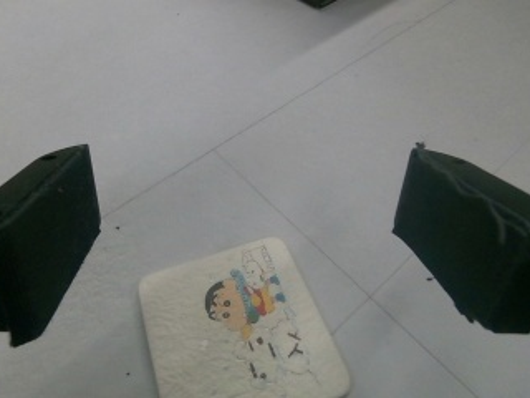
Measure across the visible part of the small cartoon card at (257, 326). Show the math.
Physical size: about 5.8 cm
Opposite edges: (151, 349), (318, 314)
Apparent size = sqrt((318 - 151)^2 + (349 - 314)^2) = 171 px
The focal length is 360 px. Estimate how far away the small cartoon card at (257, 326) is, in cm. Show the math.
Distance = focal length * physical size / apparent size = 360 * 5.8 / 171 = 12.2 cm
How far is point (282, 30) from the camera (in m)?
0.23
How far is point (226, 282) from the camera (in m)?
0.13
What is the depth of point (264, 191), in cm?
16.0
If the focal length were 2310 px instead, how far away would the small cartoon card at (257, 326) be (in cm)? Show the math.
Distance = focal length * physical size / apparent size = 2310 * 5.8 / 171 = 78.4 cm
